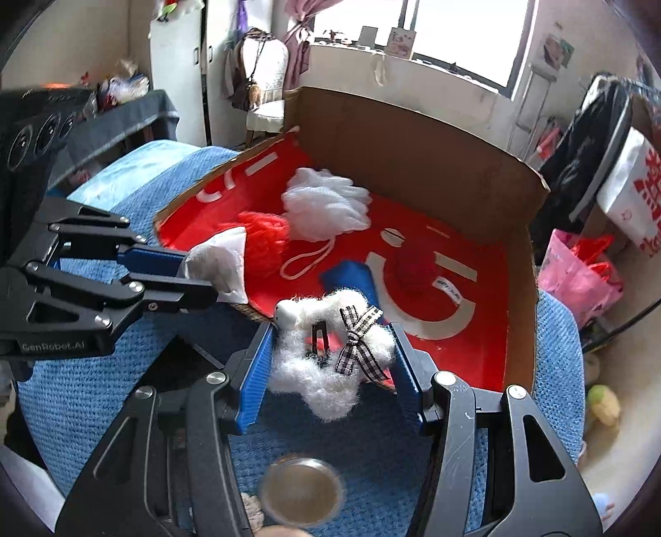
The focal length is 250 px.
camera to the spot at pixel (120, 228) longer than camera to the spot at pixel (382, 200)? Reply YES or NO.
NO.

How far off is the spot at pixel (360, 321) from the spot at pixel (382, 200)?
285 mm.

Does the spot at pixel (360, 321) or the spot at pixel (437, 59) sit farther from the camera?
The spot at pixel (437, 59).

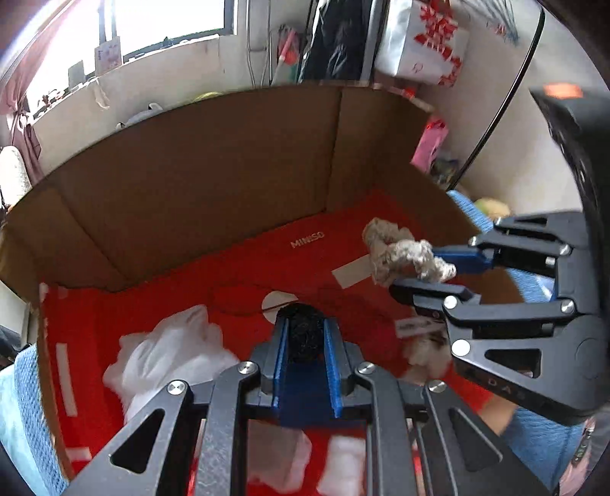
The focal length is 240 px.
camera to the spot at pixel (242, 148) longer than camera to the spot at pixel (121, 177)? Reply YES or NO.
YES.

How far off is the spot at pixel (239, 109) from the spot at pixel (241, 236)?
121 mm.

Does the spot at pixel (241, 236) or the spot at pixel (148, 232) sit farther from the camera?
The spot at pixel (241, 236).

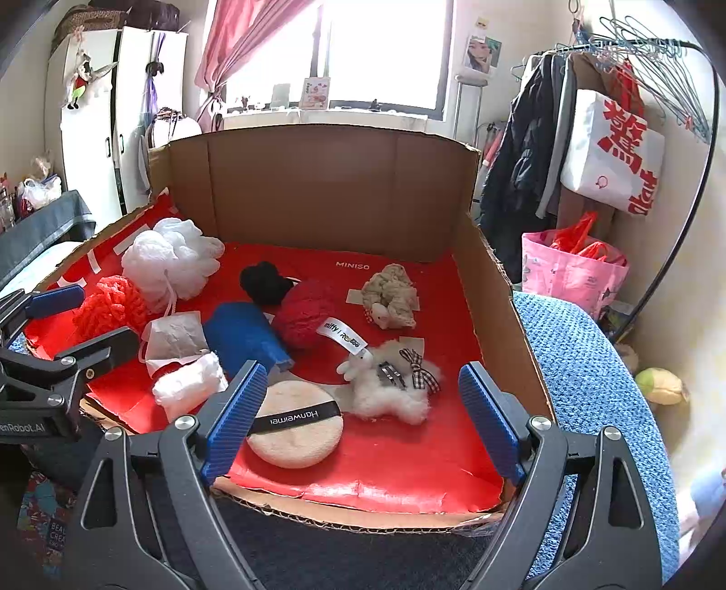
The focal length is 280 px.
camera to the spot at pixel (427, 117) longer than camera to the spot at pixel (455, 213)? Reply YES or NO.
YES.

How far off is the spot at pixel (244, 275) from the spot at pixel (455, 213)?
205 mm.

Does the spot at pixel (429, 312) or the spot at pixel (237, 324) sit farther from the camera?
The spot at pixel (429, 312).

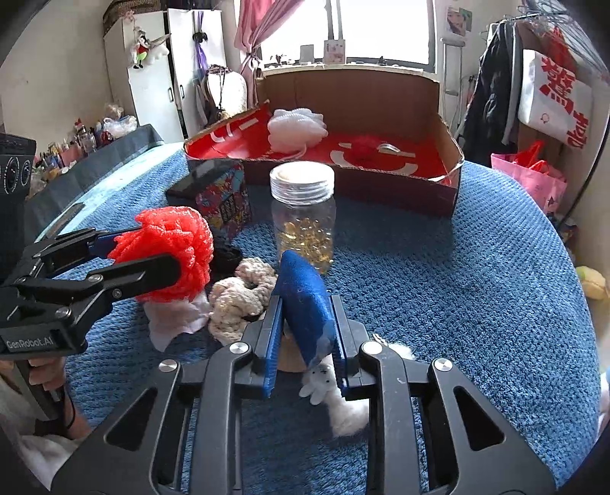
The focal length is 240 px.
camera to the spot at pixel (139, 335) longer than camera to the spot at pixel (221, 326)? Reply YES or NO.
YES.

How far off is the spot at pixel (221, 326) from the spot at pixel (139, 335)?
88 mm.

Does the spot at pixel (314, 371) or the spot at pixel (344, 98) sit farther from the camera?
The spot at pixel (344, 98).

